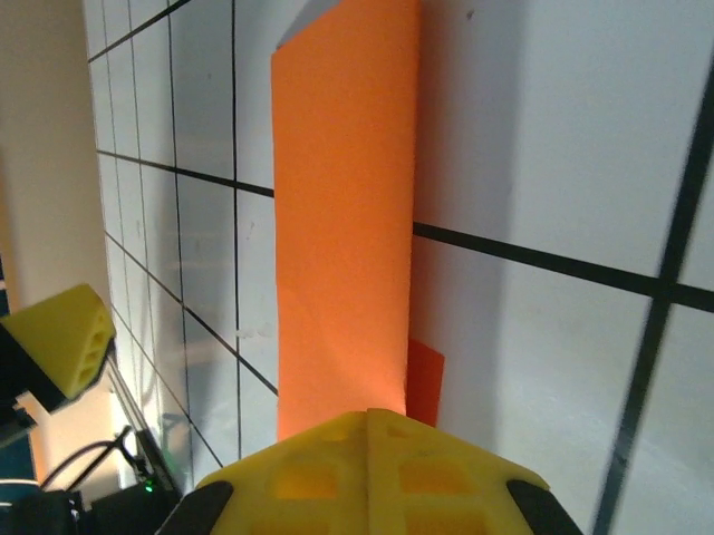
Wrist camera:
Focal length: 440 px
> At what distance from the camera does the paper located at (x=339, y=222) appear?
6.1 inches
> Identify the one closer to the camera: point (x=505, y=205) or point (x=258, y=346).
point (x=505, y=205)
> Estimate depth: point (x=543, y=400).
4.3 inches
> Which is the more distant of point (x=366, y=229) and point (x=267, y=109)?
point (x=267, y=109)
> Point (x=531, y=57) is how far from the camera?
3.9 inches
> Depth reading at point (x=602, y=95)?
3.5 inches
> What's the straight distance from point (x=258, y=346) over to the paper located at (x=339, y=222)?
4.3 inches
